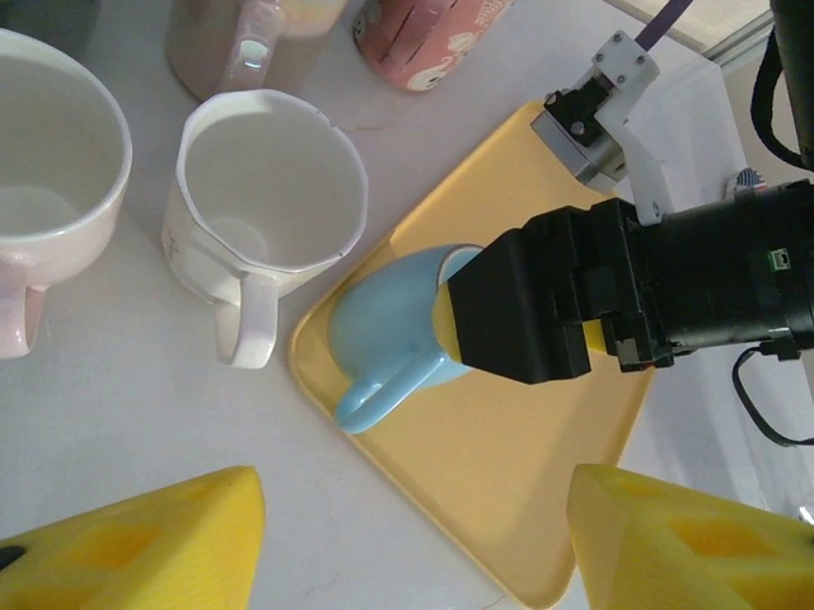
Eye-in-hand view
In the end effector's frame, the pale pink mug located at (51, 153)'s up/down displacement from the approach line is 3.5cm up.
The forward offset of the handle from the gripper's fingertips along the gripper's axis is 15.3cm.
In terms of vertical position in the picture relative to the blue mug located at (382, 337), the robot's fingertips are further down.
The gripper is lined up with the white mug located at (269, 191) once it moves 7.9cm to the left and 0.9cm up.
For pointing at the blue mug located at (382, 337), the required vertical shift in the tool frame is down.
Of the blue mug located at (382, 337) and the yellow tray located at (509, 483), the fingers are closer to the blue mug.
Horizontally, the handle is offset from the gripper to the left.
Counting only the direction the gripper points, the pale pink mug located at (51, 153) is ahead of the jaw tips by 17.0cm.
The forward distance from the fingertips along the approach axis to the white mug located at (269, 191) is 20.3cm.
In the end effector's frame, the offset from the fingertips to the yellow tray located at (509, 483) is 7.2cm to the right, 20.6cm down and 20.5cm forward.
